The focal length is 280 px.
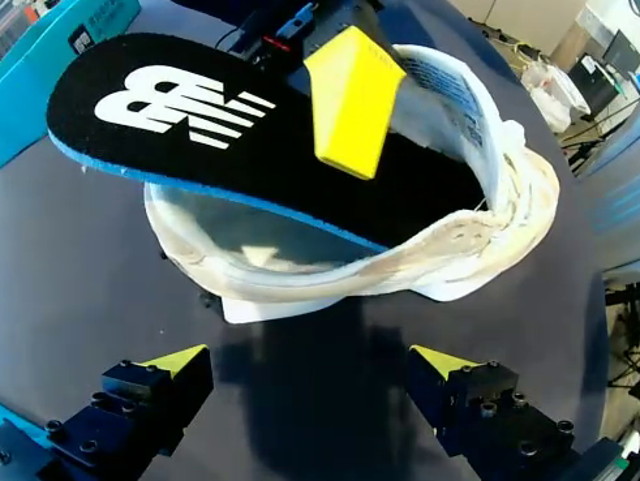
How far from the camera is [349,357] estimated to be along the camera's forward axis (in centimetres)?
17.8

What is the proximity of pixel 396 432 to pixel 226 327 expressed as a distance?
148 millimetres

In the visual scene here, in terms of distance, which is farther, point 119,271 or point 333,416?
point 119,271

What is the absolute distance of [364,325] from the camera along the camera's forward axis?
0.185m

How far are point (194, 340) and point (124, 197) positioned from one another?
148mm

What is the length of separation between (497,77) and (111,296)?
1.703ft

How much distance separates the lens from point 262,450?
0.154 meters

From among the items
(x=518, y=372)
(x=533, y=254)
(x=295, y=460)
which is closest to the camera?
(x=295, y=460)

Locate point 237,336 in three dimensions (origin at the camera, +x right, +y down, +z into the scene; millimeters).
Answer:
(-57, 68, 179)

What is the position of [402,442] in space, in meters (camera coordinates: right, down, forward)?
(0.063, 0.150, 0.159)

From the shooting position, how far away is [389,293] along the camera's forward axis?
0.630ft

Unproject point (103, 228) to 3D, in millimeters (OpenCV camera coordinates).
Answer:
(-200, -12, 198)

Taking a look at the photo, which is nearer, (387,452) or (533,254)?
(387,452)

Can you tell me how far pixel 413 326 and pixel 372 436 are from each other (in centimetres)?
8.8

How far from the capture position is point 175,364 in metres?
0.078

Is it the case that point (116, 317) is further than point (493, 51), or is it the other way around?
point (493, 51)

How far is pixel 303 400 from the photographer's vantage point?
16.8 cm

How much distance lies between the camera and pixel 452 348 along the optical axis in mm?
181

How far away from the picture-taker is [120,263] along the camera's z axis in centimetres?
19.0

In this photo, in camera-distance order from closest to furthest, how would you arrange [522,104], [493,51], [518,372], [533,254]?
[518,372] < [533,254] < [522,104] < [493,51]

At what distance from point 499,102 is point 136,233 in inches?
16.72

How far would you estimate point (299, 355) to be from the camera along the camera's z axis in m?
0.177

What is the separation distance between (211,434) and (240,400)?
0.040m
